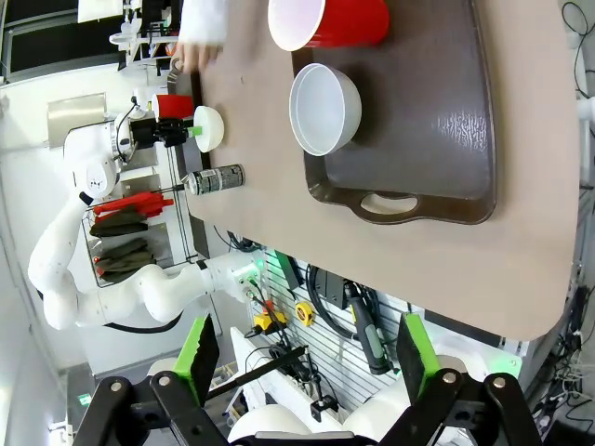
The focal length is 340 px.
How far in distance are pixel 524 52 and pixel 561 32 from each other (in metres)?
0.042

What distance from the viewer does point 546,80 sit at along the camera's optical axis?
20.9 cm

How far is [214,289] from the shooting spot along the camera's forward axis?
3.463ft

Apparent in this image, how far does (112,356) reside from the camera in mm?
3835

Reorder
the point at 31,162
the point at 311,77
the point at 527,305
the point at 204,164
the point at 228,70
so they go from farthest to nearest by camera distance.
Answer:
the point at 31,162 > the point at 204,164 > the point at 228,70 > the point at 311,77 > the point at 527,305

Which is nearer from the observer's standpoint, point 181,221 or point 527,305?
point 527,305

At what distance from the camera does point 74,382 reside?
345.6 cm

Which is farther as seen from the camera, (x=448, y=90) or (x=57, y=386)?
(x=57, y=386)

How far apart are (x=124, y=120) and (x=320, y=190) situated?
0.502 m

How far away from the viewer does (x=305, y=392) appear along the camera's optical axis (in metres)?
1.025

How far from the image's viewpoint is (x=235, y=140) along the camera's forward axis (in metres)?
0.723

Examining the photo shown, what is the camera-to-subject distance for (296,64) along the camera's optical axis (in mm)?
444

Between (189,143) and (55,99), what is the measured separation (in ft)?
10.655

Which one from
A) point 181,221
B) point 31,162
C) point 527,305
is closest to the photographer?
point 527,305

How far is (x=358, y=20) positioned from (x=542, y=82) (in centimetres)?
18.1

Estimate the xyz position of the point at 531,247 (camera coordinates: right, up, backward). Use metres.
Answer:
(0.212, -0.016, -0.262)

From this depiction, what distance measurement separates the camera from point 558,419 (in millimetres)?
940

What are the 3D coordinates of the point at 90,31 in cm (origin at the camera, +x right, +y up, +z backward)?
(-241.6, 227.7, -283.0)

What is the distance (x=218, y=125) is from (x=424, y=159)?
53.2 centimetres

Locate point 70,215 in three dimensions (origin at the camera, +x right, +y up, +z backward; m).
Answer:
(-0.563, 0.037, -0.685)

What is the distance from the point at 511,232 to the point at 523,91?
131 millimetres

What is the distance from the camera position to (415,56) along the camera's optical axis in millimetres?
312

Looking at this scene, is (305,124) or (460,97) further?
(305,124)
